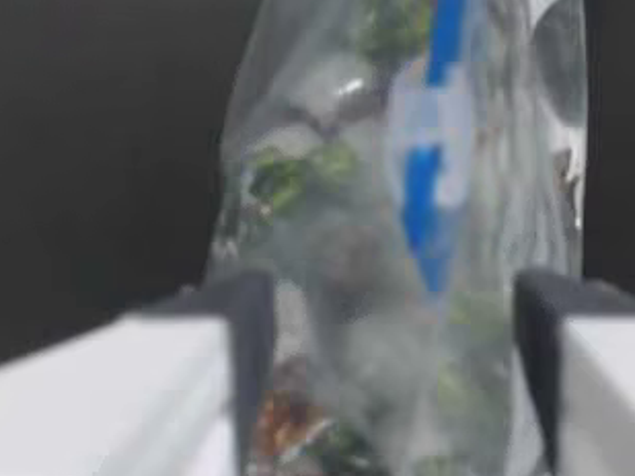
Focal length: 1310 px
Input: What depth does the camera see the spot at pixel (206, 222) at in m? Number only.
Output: 0.281
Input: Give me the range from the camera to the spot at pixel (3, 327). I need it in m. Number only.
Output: 0.264
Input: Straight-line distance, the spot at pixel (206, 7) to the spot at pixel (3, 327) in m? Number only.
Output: 0.098
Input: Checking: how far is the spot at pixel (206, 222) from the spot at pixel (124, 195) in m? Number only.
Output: 0.019
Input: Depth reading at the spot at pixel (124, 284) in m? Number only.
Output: 0.271
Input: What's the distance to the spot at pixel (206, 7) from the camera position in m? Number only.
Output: 0.319
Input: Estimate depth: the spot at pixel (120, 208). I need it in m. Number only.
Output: 0.283
